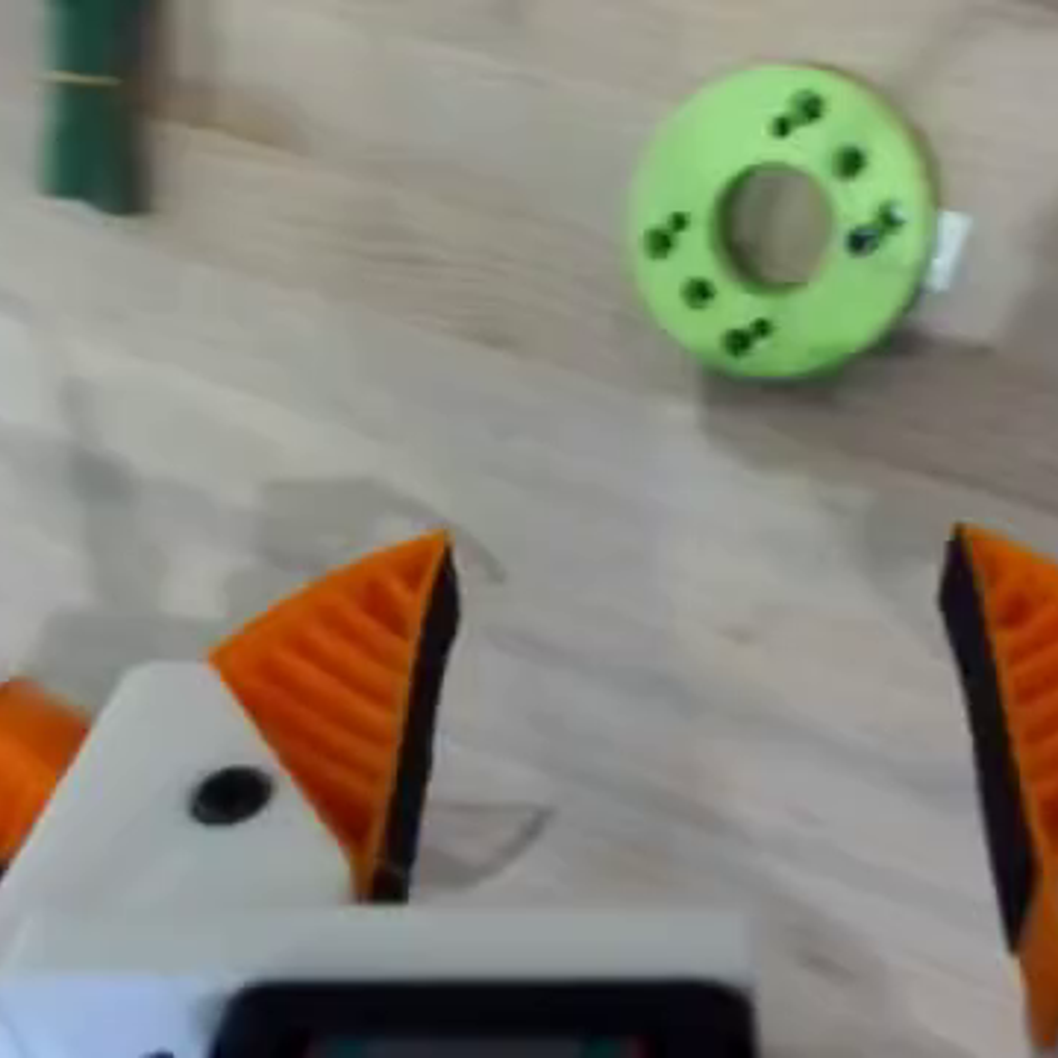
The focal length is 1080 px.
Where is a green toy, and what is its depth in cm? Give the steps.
Pixel: (780, 116)
Edges: (781, 66), (781, 377)
Apparent size = 377 - 66 = 311 px
Real size ≈ 8.7 cm
Depth = focal length * real size / apparent size = 1080 * 8.7 / 311 = 30.2 cm
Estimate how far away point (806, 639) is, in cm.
37.2
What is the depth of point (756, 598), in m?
0.37
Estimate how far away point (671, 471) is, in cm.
36.7
